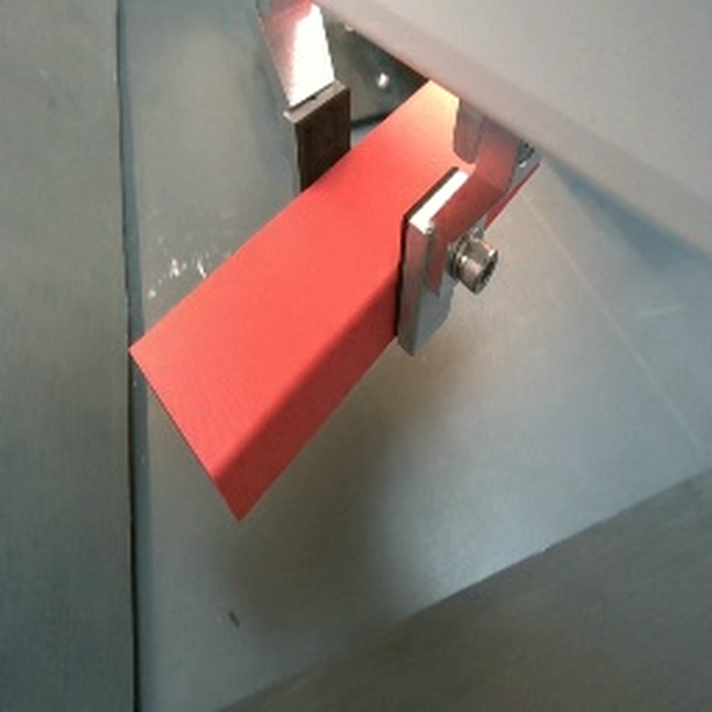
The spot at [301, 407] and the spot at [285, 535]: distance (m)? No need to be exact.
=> Roughly 0.08 meters
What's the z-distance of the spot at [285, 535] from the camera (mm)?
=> Roughly 182 millimeters
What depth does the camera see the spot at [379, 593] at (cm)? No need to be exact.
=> Roughly 17 centimeters
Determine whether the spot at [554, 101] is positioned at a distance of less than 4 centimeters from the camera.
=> No
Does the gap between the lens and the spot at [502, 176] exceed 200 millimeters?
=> No
